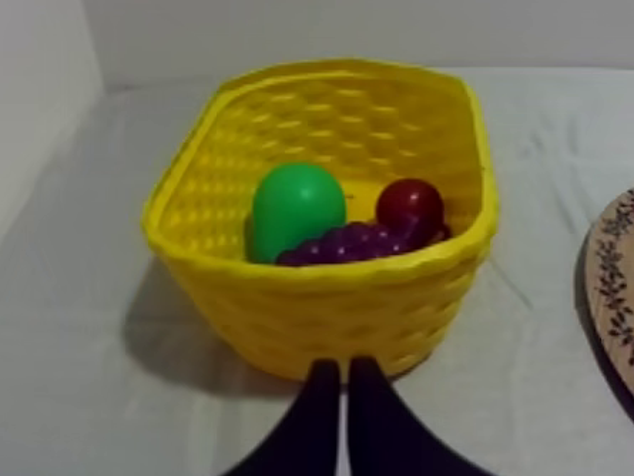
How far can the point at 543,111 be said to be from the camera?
544 millimetres

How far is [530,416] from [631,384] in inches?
2.64

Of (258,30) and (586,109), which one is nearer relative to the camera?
(586,109)

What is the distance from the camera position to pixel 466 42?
0.633 m

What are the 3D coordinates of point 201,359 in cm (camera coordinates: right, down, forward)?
(-7.7, 8.1, 35.7)

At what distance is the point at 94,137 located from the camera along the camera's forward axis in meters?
0.633

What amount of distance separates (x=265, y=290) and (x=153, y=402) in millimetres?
140

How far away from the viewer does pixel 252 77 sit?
1.387 ft

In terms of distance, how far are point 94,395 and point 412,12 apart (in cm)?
54.0

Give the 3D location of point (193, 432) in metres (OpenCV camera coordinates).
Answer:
(-0.076, 0.118, 0.315)

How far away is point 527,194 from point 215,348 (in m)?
0.284

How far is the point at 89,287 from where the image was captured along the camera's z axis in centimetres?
43.2

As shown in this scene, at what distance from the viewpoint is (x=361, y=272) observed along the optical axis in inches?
9.72

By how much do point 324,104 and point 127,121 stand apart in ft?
1.065

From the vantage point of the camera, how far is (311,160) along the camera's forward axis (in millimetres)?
463

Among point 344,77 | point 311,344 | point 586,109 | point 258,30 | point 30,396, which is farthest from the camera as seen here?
point 258,30

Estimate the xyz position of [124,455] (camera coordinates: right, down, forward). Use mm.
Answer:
(-119, 134, 308)

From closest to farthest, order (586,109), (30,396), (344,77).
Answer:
1. (30,396)
2. (344,77)
3. (586,109)

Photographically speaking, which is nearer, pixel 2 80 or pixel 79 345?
pixel 79 345

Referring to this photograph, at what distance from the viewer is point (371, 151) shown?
17.79 inches

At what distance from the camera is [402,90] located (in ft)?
1.360

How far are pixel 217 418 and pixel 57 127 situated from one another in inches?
17.92

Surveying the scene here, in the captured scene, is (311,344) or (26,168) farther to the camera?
(26,168)
